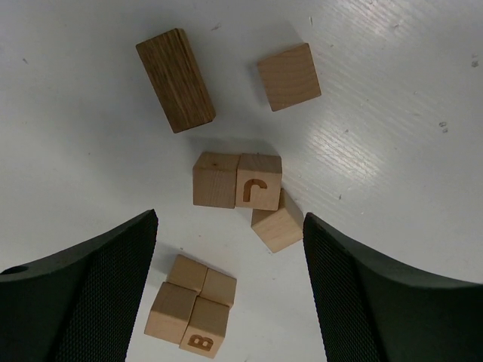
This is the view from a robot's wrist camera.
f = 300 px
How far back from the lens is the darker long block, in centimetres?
18.6 centimetres
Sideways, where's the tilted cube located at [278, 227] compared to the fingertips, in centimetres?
right: 3.3 centimetres
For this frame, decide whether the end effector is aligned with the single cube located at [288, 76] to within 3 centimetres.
no
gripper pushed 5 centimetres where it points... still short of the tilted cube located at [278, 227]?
no
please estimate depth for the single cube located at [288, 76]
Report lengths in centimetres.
16.6 centimetres
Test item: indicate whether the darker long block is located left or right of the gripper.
left
